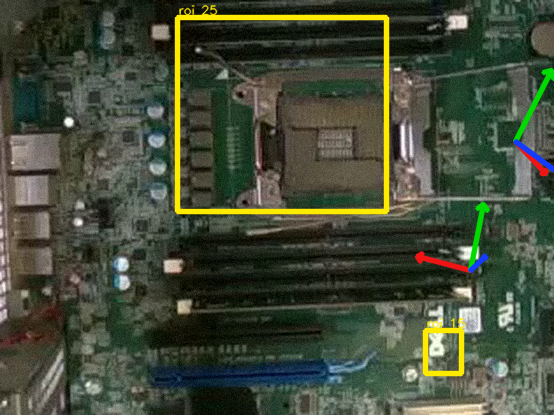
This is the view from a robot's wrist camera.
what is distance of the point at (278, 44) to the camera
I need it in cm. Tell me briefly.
About 35.6 centimeters.
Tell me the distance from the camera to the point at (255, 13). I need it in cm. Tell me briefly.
The point at (255, 13) sits about 35.1 centimeters away.
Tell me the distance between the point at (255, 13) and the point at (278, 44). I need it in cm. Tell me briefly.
Just about 2.0 centimeters.
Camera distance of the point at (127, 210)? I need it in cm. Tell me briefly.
34.8 centimeters or so.
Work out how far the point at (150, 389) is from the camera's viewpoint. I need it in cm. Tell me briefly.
It's 35.4 centimeters away.
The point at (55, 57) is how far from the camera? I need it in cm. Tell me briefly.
I'd estimate 34.0 centimeters.
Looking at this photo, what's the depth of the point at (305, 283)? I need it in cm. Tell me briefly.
It's 36.1 centimeters away.
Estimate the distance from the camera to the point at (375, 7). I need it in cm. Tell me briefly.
Its depth is about 36.1 centimeters.
